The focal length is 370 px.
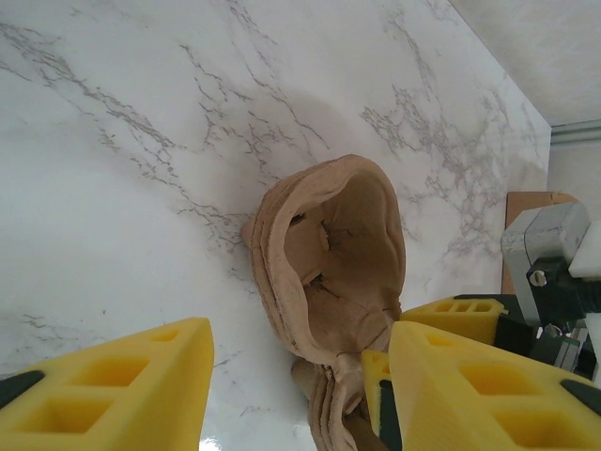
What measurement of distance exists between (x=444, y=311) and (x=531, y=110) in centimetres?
53.0

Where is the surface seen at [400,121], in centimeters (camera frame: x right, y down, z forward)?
(9.3, -9.4, 33.8)

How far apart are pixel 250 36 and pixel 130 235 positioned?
138mm

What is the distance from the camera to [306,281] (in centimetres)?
24.0

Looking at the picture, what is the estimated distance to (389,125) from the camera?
32.6cm

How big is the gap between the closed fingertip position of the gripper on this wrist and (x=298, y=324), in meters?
0.087

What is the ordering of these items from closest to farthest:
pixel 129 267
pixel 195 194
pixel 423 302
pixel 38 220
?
pixel 38 220 → pixel 129 267 → pixel 195 194 → pixel 423 302

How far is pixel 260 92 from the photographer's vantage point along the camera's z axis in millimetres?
231

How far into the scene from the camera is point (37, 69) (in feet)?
0.501

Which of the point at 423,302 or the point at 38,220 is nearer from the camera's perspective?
the point at 38,220

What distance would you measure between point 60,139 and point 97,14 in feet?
0.199

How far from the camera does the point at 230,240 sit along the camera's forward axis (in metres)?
0.220

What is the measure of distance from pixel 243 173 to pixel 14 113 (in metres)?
0.113

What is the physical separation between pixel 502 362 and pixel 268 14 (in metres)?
0.235

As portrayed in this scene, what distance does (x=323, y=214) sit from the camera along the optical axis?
0.796 feet

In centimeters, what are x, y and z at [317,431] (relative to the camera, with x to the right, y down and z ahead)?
(1.1, 12.3, 21.5)

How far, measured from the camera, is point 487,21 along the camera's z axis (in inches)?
17.63

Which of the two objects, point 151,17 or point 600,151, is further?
point 600,151

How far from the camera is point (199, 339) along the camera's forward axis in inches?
3.29

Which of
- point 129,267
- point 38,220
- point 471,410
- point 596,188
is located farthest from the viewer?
point 596,188

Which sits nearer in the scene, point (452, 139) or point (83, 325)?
point (83, 325)

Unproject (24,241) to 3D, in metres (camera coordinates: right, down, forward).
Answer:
(-0.115, 0.007, 0.152)

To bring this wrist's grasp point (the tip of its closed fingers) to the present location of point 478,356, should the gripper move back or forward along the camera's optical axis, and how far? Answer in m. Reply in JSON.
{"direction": "back", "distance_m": 0.024}

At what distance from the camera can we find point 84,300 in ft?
0.551

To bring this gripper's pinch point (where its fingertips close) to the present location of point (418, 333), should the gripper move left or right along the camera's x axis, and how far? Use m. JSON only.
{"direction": "right", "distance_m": 0.026}

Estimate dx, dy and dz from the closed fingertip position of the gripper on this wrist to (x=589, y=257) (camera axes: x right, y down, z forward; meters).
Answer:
(0.097, -0.018, 0.028)

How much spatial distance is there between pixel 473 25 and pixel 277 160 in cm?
36.2
